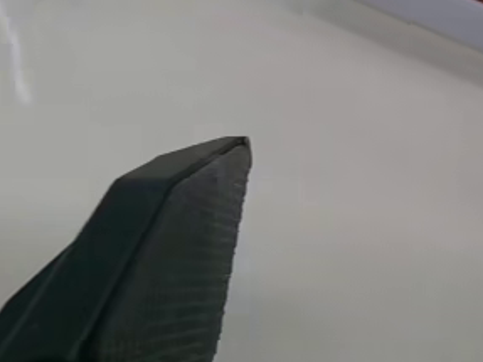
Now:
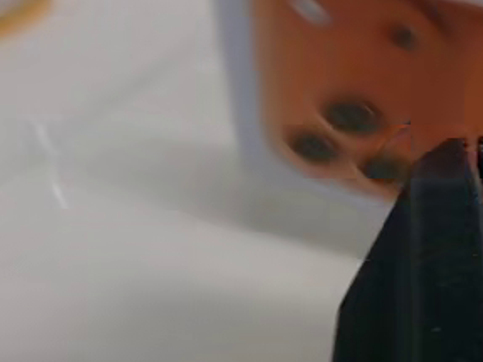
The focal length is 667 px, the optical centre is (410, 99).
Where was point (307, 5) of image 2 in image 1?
moved
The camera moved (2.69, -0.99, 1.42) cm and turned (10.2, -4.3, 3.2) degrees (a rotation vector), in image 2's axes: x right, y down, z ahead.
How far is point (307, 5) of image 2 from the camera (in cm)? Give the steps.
Match in image 1: it moved, so can't triangulate
Depth ≈ 14.5 cm
